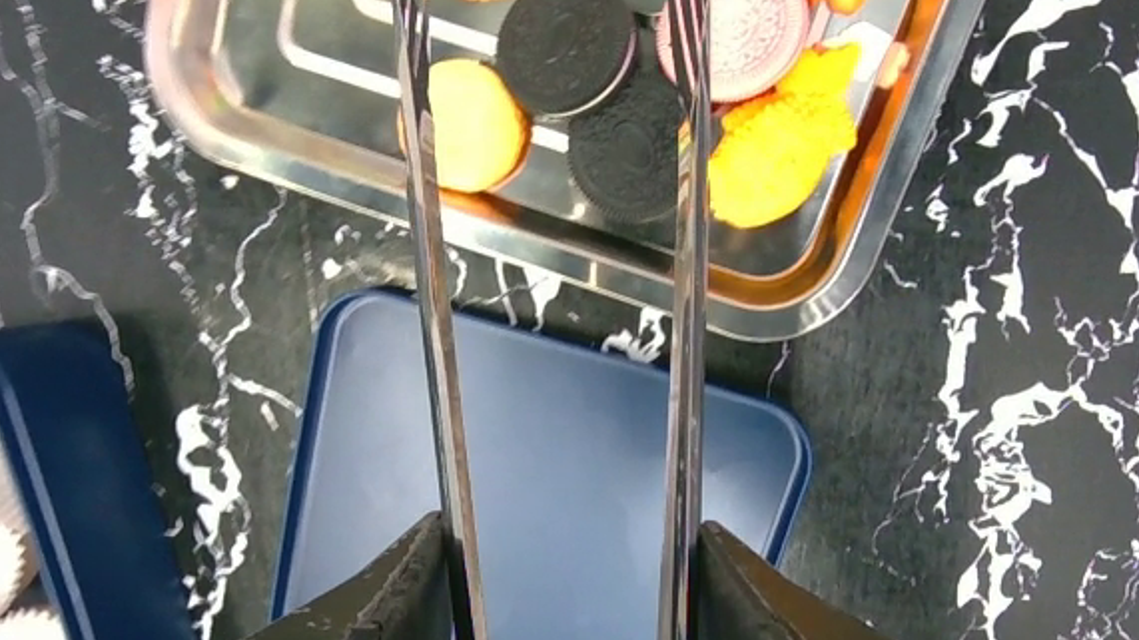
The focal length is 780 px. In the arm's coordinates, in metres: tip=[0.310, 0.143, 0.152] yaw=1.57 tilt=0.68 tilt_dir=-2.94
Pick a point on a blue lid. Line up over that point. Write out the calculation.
Blue lid: at (563, 419)
Spot straight below the gripper: (638, 405)
Error right in the picture ~ -0.028 m
Error up in the picture ~ -0.006 m
Picture right, in the arm's axes = (cos(yaw), sin(yaw)) = (cos(1.57), sin(1.57)) = (0.001, 1.000)
Picture up, in the arm's axes = (-sin(yaw), cos(yaw)) = (-1.000, 0.001)
Move = error right * picture right + error up * picture up = -0.028 * (0.001, 1.000) + (-0.006) * (-1.000, 0.001) = (0.006, -0.028) m
Goal = tip + move = (0.310, 0.143) + (0.006, -0.028) = (0.316, 0.115) m
Distance to move = sqrt(0.006**2 + (-0.028)**2) = 0.029 m
Lined up to begin with (within 0.02 m)? 0.029 >= 0.02, so no
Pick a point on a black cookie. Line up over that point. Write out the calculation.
Black cookie: at (567, 34)
Spot straight below the gripper: (638, 405)
Error right in the picture ~ -0.021 m
Error up in the picture ~ 0.120 m
Picture right, in the arm's axes = (cos(yaw), sin(yaw)) = (cos(1.57), sin(1.57)) = (0.001, 1.000)
Picture up, in the arm's axes = (-sin(yaw), cos(yaw)) = (-1.000, 0.001)
Move = error right * picture right + error up * picture up = -0.021 * (0.001, 1.000) + 0.120 * (-1.000, 0.001) = (-0.120, -0.021) m
Goal = tip + move = (0.310, 0.143) + (-0.120, -0.021) = (0.190, 0.122) m
Distance to move = sqrt((-0.120)**2 + (-0.021)**2) = 0.122 m
Lined up to begin with (within 0.02 m)? 0.122 >= 0.02, so no
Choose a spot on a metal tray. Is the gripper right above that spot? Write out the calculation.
Metal tray: at (270, 36)
Spot straight below the gripper: (638, 405)
Error right in the picture ~ -0.130 m
Error up in the picture ~ 0.130 m
Picture right, in the arm's axes = (cos(yaw), sin(yaw)) = (cos(1.57), sin(1.57)) = (0.001, 1.000)
Picture up, in the arm's axes = (-sin(yaw), cos(yaw)) = (-1.000, 0.001)
Move = error right * picture right + error up * picture up = -0.130 * (0.001, 1.000) + 0.130 * (-1.000, 0.001) = (-0.130, -0.130) m
Goal = tip + move = (0.310, 0.143) + (-0.130, -0.130) = (0.180, 0.013) m
Distance to move = sqrt((-0.130)**2 + (-0.130)**2) = 0.184 m
Lined up (within 0.02 m)? 0.184 >= 0.02, so no
